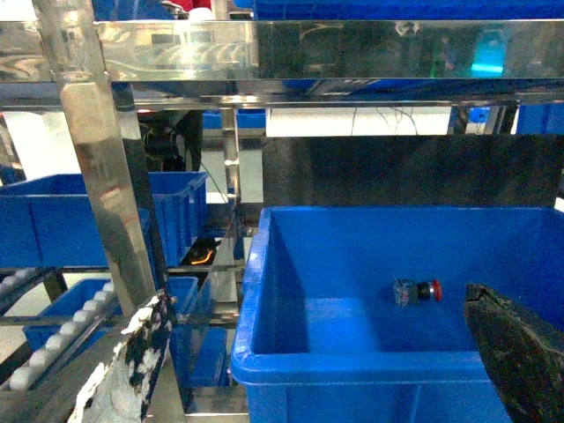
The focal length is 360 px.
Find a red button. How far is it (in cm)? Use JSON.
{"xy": [416, 292], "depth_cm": 58.1}
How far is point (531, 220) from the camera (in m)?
0.57
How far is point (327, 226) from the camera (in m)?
0.57
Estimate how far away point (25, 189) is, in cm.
84.9
